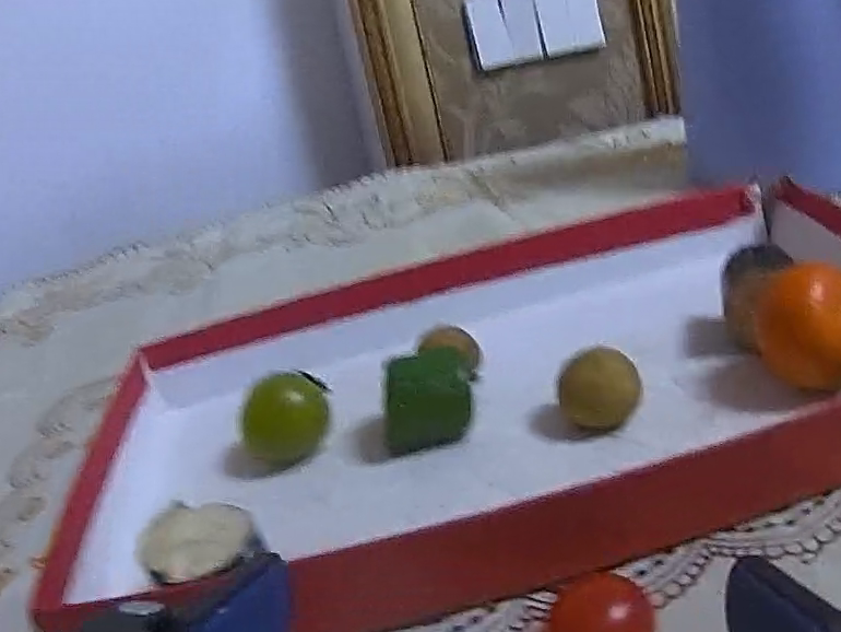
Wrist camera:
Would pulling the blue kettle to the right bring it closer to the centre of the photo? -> no
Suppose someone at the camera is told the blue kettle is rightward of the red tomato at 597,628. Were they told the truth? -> yes
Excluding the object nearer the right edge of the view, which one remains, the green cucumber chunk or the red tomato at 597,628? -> the green cucumber chunk
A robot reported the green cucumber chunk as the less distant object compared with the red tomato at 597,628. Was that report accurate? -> no
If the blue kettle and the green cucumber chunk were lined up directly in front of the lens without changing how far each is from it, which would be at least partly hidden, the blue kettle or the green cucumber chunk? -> the blue kettle
